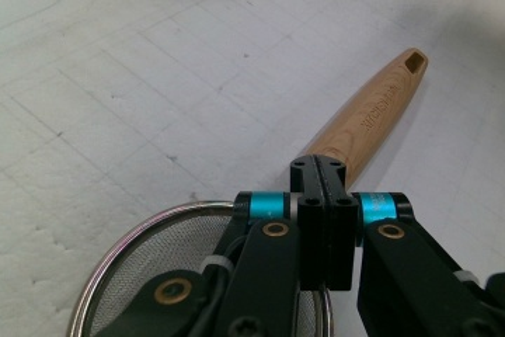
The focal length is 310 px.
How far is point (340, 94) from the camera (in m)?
0.160
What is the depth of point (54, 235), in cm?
9.5
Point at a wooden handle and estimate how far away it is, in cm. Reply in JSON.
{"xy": [348, 142], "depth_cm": 11.4}
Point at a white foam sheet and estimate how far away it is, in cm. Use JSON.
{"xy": [163, 98], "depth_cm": 13.0}
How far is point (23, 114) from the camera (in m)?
0.111
